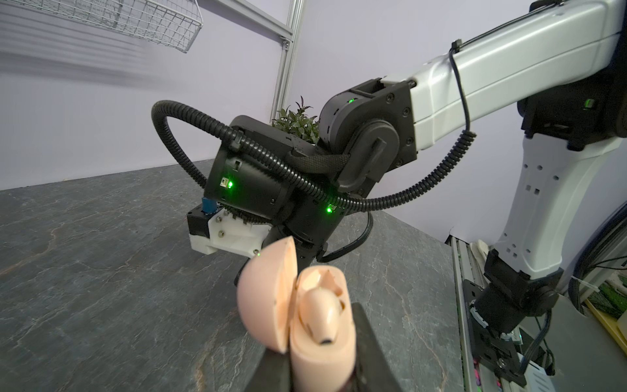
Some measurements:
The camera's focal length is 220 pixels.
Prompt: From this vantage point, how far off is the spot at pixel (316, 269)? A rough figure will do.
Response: 8 cm.

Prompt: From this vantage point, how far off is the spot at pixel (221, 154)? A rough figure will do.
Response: 16 cm.

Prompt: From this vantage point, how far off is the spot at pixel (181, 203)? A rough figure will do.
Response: 44 cm.

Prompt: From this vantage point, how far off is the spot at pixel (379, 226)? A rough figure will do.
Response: 61 cm.

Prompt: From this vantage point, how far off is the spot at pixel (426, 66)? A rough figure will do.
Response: 18 cm.

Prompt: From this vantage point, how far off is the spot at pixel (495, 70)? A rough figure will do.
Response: 18 cm.

